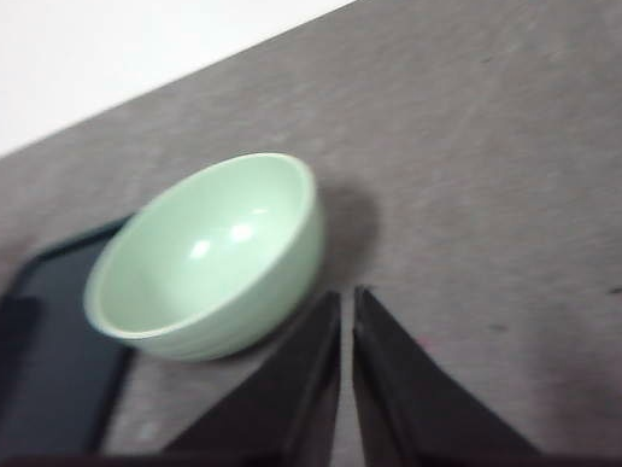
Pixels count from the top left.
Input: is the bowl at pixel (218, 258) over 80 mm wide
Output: Yes.
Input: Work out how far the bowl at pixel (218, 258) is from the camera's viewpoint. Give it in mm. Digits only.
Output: 369
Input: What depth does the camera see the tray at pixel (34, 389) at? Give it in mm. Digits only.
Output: 340
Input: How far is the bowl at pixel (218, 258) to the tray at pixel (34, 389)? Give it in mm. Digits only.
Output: 135
